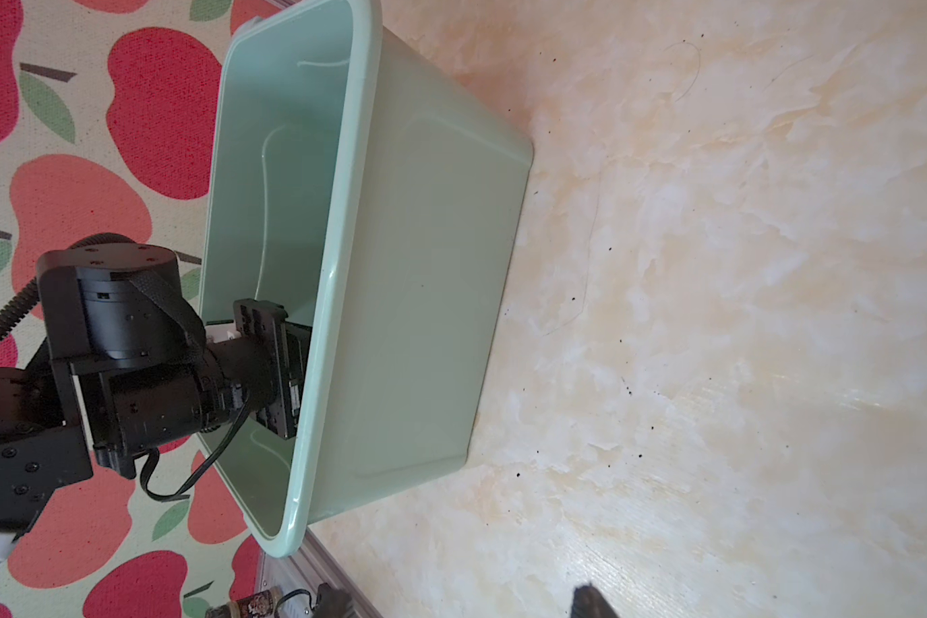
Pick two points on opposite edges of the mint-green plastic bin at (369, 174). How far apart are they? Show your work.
Actual size ≈ 29.4 cm
Edges: (204, 252), (503, 284)
Size in pixels = sqrt((503 - 204)^2 + (284 - 252)^2) = 301 px
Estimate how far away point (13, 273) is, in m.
0.509
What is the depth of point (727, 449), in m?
0.288
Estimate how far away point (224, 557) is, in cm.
77.5
